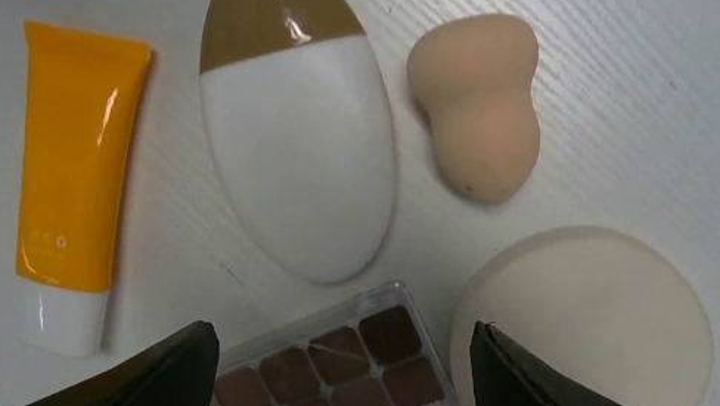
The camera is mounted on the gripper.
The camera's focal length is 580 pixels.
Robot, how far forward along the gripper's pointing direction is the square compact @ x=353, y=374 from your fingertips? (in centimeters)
roughly 3 centimeters

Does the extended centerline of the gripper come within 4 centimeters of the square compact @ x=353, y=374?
nope

